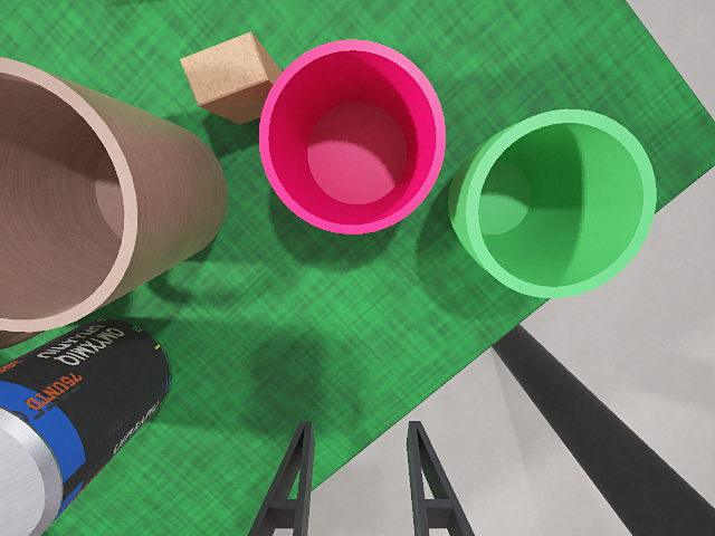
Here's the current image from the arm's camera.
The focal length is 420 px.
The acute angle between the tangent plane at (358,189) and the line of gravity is 90°.
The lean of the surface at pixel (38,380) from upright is 0°.
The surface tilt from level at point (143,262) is 88°.
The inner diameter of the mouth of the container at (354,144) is 2.5 inches.
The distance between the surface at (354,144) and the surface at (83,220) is 6.4 inches.
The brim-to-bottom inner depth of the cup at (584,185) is 3.4 inches.
